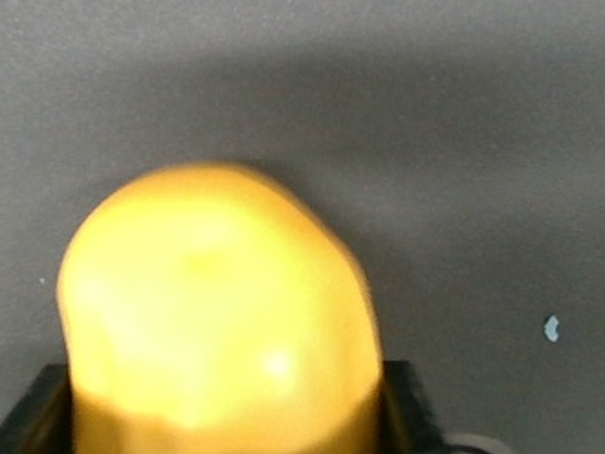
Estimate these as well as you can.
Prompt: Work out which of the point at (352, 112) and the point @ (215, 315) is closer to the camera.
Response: the point @ (215, 315)

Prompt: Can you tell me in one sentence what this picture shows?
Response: A blurry, glossy, rounded yellow object sits close to the camera between dark gripper fingers, above a plain dark grey surface with a small pale blue fleck on it.

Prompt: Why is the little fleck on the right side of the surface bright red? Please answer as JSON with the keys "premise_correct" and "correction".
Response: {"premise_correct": false, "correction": "The little fleck on the right is pale blue, not bright red."}

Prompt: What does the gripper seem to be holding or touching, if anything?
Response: A smooth, rounded yellow object

